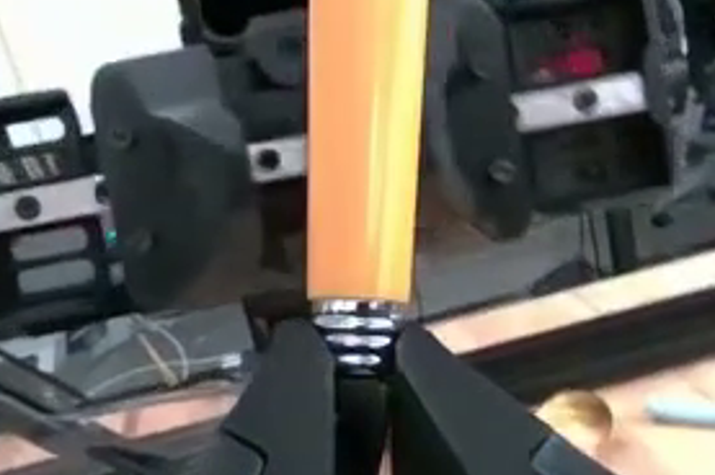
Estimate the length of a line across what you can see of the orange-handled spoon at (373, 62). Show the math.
Real span: about 1.5 cm
Edges: (307, 62), (423, 63)
Apparent span = sqrt((423 - 307)^2 + (63 - 62)^2) = 116 px
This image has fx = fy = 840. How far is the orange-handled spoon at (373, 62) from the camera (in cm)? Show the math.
Distance = focal length * real span / apparent span = 840 * 1.5 / 116 = 10.9 cm
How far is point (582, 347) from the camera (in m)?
0.63
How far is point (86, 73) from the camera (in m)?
3.00
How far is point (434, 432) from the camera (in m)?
0.07
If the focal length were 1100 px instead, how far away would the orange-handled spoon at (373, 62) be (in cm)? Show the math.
Distance = focal length * real span / apparent span = 1100 * 1.5 / 116 = 14.2 cm
